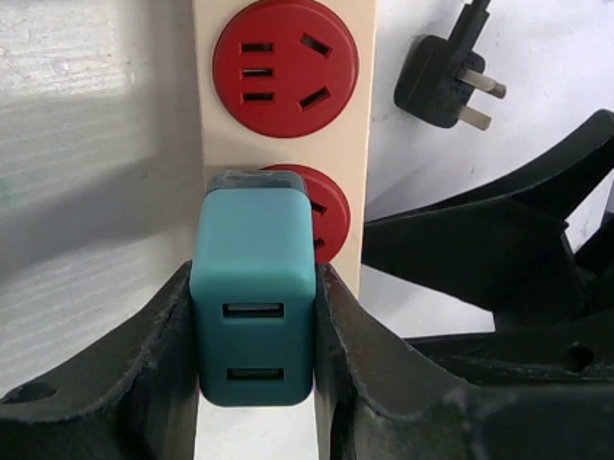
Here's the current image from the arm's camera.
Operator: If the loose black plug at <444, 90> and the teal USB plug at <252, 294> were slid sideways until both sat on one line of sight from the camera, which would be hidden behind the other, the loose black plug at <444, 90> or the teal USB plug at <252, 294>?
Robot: the loose black plug
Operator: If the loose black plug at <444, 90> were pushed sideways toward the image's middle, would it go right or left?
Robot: left
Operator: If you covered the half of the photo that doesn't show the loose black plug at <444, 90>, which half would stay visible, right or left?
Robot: right
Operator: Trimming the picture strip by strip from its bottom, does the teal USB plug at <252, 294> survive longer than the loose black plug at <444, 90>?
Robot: no
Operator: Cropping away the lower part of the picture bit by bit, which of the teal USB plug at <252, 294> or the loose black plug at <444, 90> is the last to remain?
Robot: the loose black plug
